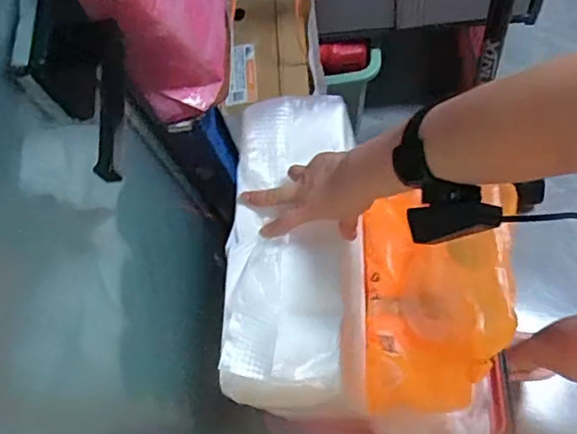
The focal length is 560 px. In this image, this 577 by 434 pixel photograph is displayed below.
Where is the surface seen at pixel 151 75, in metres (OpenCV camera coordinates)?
(-0.170, -0.174, 0.700)

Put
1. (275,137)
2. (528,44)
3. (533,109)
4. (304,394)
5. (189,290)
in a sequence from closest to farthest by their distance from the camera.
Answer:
(533,109), (304,394), (275,137), (189,290), (528,44)

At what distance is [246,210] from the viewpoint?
655 mm

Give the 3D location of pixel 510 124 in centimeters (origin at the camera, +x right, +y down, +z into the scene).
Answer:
(13.7, -5.7, 34.7)

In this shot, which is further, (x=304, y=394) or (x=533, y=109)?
(x=304, y=394)

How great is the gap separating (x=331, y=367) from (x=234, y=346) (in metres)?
0.097

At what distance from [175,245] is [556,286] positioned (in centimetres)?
88.5

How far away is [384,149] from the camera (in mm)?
491

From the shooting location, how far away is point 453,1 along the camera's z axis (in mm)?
1073

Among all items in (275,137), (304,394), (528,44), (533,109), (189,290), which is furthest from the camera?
(528,44)

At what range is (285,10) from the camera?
86.1 centimetres

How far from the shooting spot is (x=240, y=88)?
84.8cm

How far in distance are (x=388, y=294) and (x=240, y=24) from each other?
485 millimetres

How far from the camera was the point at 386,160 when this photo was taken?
49.4 centimetres

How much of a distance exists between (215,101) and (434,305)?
1.320 ft

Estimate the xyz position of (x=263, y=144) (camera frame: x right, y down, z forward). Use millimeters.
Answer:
(-29, -84, 658)

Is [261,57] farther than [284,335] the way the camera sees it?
Yes

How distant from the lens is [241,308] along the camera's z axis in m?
0.577

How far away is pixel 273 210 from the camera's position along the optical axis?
2.064ft

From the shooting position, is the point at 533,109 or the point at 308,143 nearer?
the point at 533,109

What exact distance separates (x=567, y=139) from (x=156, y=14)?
41.8 centimetres

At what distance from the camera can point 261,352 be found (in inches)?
21.85

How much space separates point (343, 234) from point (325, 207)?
0.269 ft
